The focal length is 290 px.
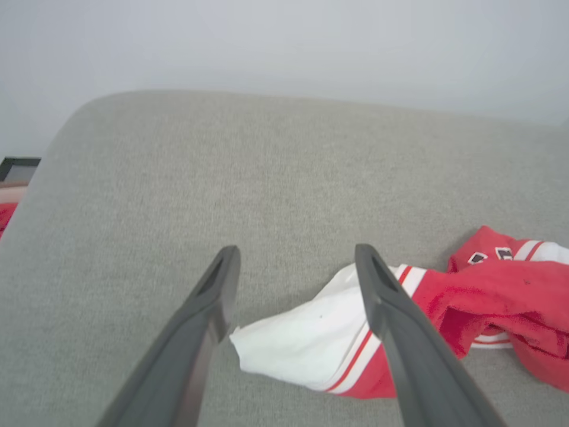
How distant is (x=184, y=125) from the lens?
1.167ft

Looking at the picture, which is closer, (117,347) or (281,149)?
(117,347)

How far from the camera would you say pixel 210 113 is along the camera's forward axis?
0.37m

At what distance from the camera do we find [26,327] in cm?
24.2

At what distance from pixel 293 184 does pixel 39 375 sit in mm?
264

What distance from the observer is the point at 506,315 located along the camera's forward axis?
0.19 metres

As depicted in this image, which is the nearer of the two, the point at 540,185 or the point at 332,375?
the point at 332,375

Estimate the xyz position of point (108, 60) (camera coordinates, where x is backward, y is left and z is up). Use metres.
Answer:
(-0.505, 0.307, 0.267)

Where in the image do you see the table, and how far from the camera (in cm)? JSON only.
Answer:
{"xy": [278, 160], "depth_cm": 32.6}

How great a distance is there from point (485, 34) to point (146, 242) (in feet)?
2.05

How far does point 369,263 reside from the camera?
0.09 meters

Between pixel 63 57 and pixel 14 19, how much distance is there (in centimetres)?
7.8

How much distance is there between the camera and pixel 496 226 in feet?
0.96

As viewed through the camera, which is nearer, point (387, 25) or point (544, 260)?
point (544, 260)

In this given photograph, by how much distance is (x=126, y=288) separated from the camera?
0.26 m

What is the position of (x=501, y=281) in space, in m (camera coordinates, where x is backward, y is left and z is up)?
(-0.194, -0.152, -0.048)

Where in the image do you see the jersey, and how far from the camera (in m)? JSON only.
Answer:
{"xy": [523, 297], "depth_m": 0.187}

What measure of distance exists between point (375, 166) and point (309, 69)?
298 mm

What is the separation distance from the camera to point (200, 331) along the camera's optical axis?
72mm
